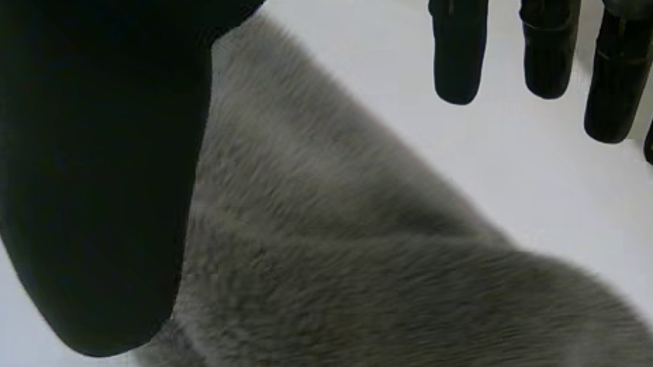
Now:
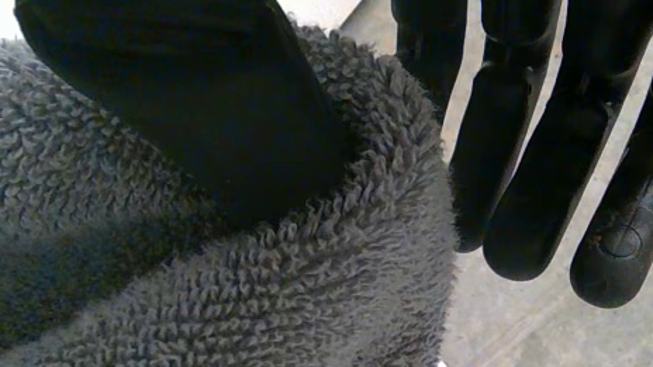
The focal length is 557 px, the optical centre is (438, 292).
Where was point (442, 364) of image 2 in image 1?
out of view
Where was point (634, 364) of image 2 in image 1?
out of view
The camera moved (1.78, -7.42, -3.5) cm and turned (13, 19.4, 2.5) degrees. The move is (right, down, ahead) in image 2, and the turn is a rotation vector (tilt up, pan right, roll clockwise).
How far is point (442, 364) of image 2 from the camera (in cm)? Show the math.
In image 1: out of view, so can't triangulate
Depth by eye ≈ 73.1 cm
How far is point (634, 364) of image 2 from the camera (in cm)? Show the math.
In image 1: out of view, so can't triangulate
Depth by eye ≈ 63.0 cm
